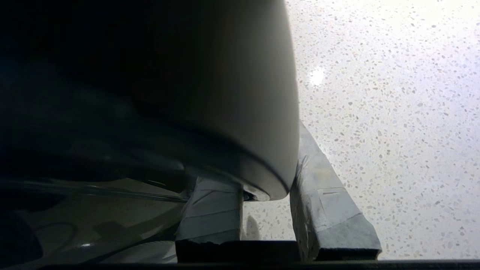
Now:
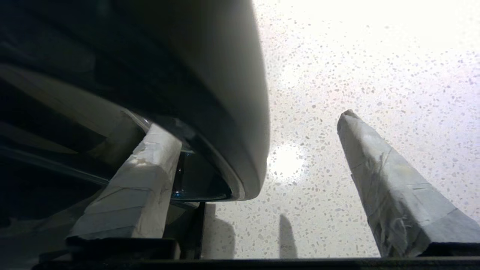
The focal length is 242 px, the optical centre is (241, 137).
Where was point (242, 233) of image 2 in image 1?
[274, 221]
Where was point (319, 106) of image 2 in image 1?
[356, 104]
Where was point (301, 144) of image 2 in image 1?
[336, 140]
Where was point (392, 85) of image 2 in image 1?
[433, 87]
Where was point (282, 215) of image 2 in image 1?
hidden
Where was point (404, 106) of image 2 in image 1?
[445, 109]
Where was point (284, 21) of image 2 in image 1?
[324, 16]
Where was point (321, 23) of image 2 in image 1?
[363, 20]
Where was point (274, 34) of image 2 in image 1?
[314, 29]
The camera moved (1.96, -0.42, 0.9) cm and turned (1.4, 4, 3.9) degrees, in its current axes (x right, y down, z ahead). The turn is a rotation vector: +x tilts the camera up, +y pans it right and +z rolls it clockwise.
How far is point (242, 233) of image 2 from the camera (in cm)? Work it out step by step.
Same point in image 1: (274, 221)
Lens distortion: small
With the camera's turn undone = (274, 221) rotated by (-1.4, -4, -3.9) degrees = (263, 225)
Disparity in x = 263 - 242 = 21 px
Pixels from centre = 263 - 241 = 22 px
Depth = (focal length * move right - pixels from centre * move ahead) / disparity = (242 * 1.96 - 22 * 0.9) / 21 = (474.32 - 19.8) / 21 = 454.52 / 21 = 21.6 cm
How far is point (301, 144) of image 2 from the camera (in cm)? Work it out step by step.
Same point in image 1: (336, 140)
Lens distortion: small
With the camera's turn undone = (336, 140) rotated by (-1.4, -4, -3.9) degrees = (317, 140)
Disparity in x = 317 - 301 = 16 px
Pixels from centre = 317 - 241 = 76 px
Depth = (focal length * move right - pixels from centre * move ahead) / disparity = (242 * 1.96 - 76 * 0.9) / 16 = (474.32 - 68.4) / 16 = 405.92 / 16 = 25.4 cm
